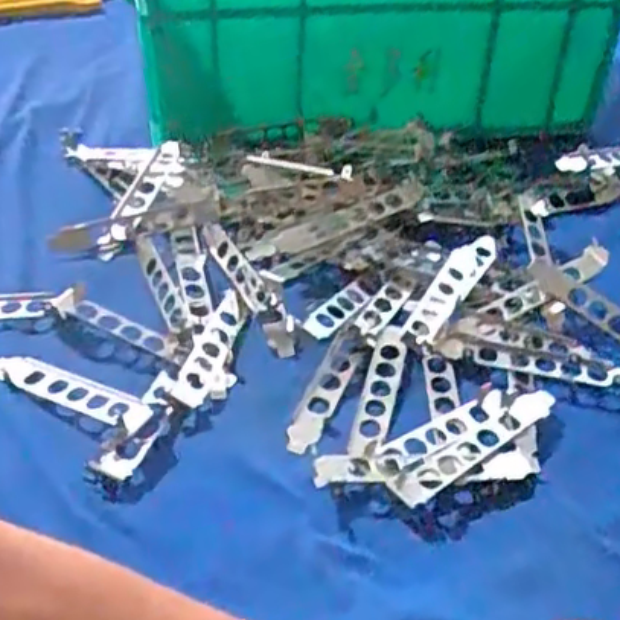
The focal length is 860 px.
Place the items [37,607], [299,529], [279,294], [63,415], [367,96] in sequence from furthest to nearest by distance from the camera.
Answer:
[367,96], [279,294], [63,415], [299,529], [37,607]

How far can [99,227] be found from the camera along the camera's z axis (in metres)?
0.62

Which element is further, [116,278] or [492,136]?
[492,136]

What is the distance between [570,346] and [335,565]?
0.702ft

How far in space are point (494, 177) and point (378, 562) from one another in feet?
1.20

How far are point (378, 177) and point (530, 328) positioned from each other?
0.554ft

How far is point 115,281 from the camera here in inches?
23.84

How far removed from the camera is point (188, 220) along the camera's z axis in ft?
2.07

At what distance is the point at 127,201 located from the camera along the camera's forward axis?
2.105ft

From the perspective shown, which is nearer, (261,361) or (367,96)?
(261,361)

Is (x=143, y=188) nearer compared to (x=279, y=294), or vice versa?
(x=279, y=294)

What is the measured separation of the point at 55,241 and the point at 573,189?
39.8 centimetres

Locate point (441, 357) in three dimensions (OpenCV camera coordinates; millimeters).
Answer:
(81, 29, 527)

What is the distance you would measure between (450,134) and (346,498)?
387mm

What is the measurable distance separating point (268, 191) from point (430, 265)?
0.13 metres

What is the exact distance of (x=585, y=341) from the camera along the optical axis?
53.2 centimetres

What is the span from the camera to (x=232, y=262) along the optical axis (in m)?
0.59

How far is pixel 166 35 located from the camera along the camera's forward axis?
2.206ft

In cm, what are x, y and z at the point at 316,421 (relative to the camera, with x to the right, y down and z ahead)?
(0.4, 6.3, 48.9)

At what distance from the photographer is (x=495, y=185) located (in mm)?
664

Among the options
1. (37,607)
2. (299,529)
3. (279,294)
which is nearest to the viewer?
(37,607)

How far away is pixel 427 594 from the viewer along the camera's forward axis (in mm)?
402

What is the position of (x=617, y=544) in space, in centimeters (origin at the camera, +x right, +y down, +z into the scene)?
(15.4, 11.8, 42.7)
